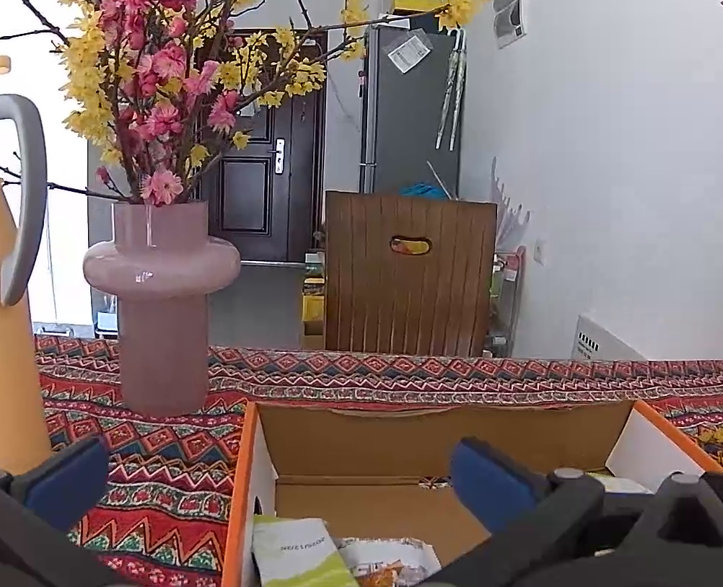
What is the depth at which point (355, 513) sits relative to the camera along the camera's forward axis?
1.202ft

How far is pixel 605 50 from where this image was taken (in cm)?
140.8

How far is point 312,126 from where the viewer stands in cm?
467.6

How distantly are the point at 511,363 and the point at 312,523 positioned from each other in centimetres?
46.4

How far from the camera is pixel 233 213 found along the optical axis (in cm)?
475.3

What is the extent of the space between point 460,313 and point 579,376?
59.3cm

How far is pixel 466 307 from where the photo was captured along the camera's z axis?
124.6 centimetres

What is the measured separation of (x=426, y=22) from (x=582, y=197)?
1.824 meters

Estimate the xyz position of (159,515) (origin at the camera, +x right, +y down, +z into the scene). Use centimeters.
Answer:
(-13.4, 15.3, 32.8)

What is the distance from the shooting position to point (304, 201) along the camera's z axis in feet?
15.673

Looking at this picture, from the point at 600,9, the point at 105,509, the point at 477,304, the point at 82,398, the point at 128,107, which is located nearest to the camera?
the point at 105,509

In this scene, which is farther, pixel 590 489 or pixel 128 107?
pixel 128 107

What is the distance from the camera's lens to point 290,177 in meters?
4.726

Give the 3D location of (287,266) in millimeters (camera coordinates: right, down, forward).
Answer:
(-640, -236, 4660)

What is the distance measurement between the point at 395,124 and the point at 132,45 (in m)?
2.814

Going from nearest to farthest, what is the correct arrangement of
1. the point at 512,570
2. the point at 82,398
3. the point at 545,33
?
the point at 512,570 < the point at 82,398 < the point at 545,33

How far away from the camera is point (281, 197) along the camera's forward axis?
4.752m

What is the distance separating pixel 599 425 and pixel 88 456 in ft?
1.354

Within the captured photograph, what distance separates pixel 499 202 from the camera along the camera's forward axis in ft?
7.865

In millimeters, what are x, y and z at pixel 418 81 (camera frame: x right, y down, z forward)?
(357, -1219, 2941)

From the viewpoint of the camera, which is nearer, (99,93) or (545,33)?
(99,93)

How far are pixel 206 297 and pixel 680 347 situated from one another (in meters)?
1.095

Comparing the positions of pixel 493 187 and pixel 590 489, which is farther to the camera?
pixel 493 187
